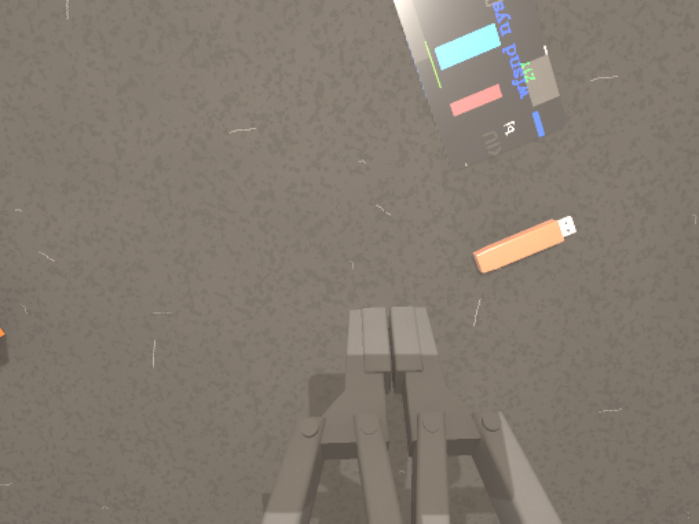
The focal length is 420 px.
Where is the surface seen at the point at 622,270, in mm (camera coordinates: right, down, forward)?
(129, 4, 198)

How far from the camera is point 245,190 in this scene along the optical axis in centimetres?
19.1

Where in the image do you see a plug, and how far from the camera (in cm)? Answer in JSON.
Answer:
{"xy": [523, 244], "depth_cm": 18.9}

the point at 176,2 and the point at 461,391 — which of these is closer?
the point at 176,2

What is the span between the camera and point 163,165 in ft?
0.62

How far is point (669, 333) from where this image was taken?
8.03 inches

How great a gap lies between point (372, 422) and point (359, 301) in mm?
99

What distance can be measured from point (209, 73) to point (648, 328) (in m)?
0.24

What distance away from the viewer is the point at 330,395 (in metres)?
0.21

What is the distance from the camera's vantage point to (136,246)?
0.20m

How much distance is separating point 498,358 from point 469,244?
6.0 centimetres

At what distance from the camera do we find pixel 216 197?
0.19 metres

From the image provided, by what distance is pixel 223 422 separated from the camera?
0.701ft

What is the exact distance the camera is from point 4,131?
186 millimetres

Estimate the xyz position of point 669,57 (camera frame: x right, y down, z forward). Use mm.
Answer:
(137, -88, 180)

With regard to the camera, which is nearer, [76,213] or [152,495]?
[76,213]

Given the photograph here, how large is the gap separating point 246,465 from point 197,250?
0.12m

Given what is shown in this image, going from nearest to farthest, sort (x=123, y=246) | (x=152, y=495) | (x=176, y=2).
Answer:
(x=176, y=2) → (x=123, y=246) → (x=152, y=495)
